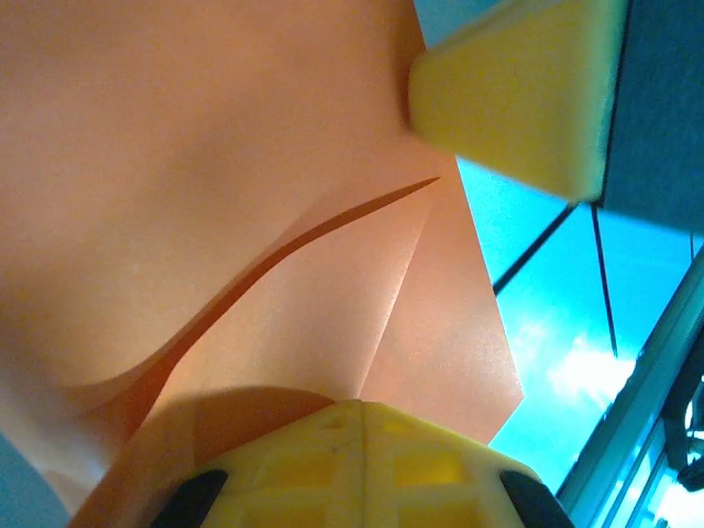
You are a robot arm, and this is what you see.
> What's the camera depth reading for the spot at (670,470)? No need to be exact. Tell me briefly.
The depth of the spot at (670,470) is 25 cm.
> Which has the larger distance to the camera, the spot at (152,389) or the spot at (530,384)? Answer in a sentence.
Between the spot at (152,389) and the spot at (530,384), the more distant from the lens is the spot at (530,384).
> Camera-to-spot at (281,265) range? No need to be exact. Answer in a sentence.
In this image, the depth of the spot at (281,265) is roughly 8 cm.
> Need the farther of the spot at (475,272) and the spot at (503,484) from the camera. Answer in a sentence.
Seen from the camera, of the spot at (475,272) and the spot at (503,484) the further one is the spot at (475,272).
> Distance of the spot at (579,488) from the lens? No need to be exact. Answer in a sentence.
The z-distance from the camera to the spot at (579,488) is 19 cm.
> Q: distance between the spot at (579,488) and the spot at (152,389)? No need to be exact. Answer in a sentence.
From the spot at (579,488) to the spot at (152,389) it is 19 cm.
